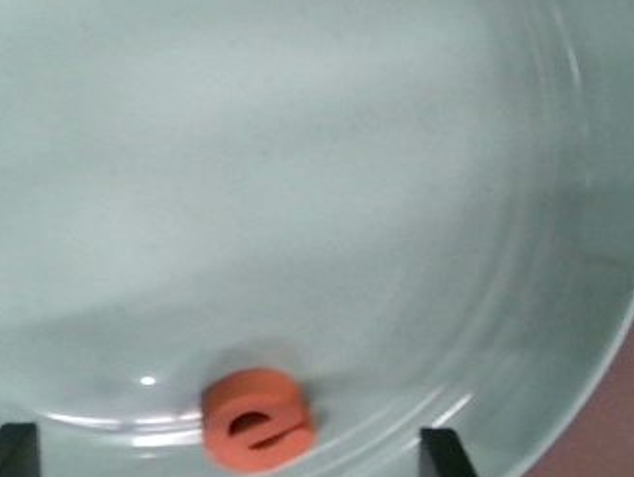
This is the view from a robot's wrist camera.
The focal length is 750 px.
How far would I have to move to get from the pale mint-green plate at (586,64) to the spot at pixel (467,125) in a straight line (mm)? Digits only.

25

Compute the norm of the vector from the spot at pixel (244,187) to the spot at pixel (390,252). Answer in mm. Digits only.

35

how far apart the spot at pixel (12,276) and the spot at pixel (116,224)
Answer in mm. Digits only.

24

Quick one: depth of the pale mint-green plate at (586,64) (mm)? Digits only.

134

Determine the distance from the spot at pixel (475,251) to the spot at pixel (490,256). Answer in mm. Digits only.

3

